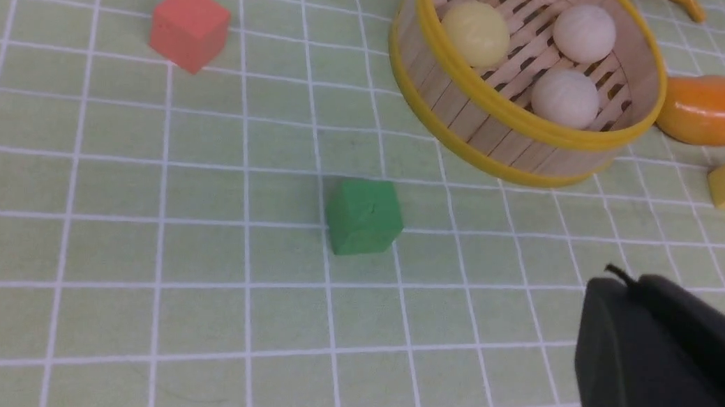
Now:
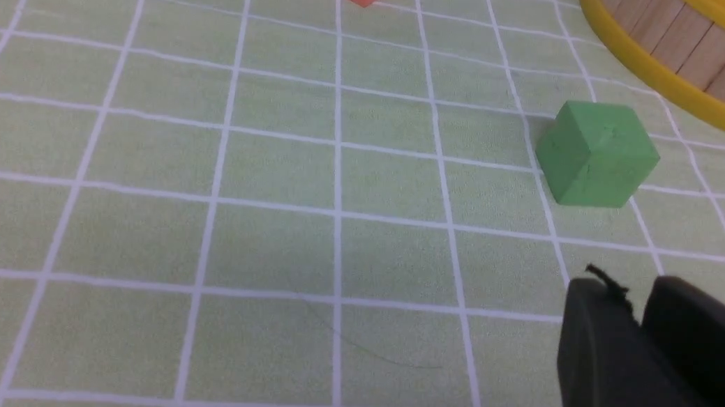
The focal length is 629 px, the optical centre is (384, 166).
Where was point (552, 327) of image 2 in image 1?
[315, 358]
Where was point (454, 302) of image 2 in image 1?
[242, 348]
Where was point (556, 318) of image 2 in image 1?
[321, 350]
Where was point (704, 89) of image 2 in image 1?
[466, 141]
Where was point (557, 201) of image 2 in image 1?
[335, 252]
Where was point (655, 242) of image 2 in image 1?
[403, 278]
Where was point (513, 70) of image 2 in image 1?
[319, 128]
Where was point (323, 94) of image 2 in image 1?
[151, 172]
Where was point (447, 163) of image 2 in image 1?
[252, 228]
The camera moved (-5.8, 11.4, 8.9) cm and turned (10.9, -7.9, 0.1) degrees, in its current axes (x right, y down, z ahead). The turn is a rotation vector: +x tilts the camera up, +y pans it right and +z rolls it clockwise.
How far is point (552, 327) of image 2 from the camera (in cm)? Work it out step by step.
Same point in image 1: (315, 358)
Lens distortion: small
Corrected for the turn = (315, 358) rotated by (-10.9, 7.9, -0.1) degrees = (401, 497)
Parallax in y = 497 − 327 = 170 px
Pixels from centre = 497 − 166 = 331 px
Depth = (focal length × move down − pixels from centre × move ahead) / parallax = (629 × 11.4 − 331 × 8.9) / 170 = (7170.6 − 2945.9) / 170 = 4224.7 / 170 = 24.9 cm
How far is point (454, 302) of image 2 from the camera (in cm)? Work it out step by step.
Same point in image 1: (242, 348)
Lens distortion: small
Corrected for the turn = (242, 348) rotated by (-10.9, 7.9, -0.1) degrees = (324, 481)
Parallax in y = 481 − 302 = 179 px
Pixels from centre = 481 − 166 = 315 px
Depth = (focal length × move down − pixels from centre × move ahead) / parallax = (629 × 11.4 − 315 × 8.9) / 179 = (7170.6 − 2803.5) / 179 = 4367.1 / 179 = 24.4 cm
